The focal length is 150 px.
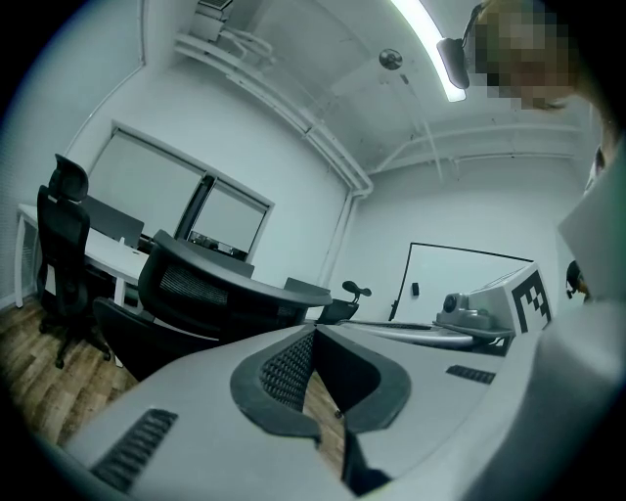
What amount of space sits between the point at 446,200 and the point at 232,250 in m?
2.763

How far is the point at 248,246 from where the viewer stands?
5.453 feet

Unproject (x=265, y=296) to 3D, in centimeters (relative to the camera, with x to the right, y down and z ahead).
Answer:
(-4.8, 4.6, 14.6)

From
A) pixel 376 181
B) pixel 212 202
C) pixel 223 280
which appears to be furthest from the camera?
pixel 376 181

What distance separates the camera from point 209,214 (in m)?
1.364

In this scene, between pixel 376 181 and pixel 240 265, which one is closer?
pixel 240 265

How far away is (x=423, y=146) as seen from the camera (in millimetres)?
1653

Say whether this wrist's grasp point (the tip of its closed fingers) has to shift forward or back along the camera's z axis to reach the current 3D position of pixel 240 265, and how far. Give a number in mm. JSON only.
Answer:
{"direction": "forward", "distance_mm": 1262}

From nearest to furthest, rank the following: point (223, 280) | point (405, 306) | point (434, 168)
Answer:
point (223, 280) < point (405, 306) < point (434, 168)

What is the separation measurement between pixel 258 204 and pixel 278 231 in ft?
1.374

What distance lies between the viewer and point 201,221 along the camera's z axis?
1314 millimetres

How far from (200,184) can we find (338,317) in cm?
197.2

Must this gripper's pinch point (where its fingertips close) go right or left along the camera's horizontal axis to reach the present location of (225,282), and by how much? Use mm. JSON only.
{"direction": "left", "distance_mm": 91}

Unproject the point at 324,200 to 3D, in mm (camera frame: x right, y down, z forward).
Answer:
(175, -757, 2084)

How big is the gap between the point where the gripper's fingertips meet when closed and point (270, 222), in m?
1.622

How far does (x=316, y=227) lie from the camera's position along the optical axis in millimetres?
2031

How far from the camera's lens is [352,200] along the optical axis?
2.438 m

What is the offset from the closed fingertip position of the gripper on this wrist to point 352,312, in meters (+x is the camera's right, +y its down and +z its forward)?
(0.394, 0.552, 1.277)

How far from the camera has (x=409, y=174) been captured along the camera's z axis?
6.617ft

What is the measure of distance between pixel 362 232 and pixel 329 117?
1.862m

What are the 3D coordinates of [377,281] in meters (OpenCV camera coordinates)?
(0.845, 0.384, 1.820)

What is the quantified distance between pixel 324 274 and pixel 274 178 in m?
1.435

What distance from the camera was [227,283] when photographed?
129 mm

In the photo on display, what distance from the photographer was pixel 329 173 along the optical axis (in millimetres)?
2108

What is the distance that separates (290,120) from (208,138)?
3.113ft

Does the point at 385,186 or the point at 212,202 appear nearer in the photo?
the point at 212,202
